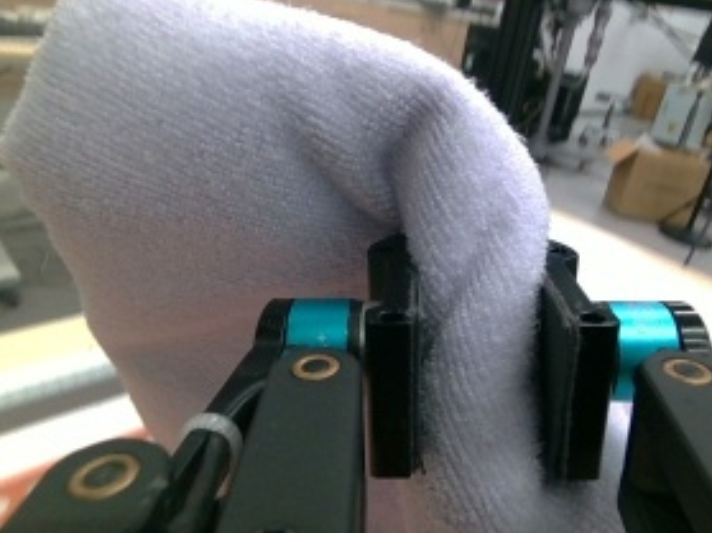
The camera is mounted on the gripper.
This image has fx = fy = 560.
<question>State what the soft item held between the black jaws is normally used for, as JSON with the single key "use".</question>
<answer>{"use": "wiping or drying things"}</answer>
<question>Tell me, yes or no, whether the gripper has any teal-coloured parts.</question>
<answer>Yes, it has teal parts.</answer>
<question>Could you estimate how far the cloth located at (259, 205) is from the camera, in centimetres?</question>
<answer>~9.3 cm</answer>
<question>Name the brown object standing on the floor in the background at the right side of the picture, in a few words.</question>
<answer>A cardboard box</answer>
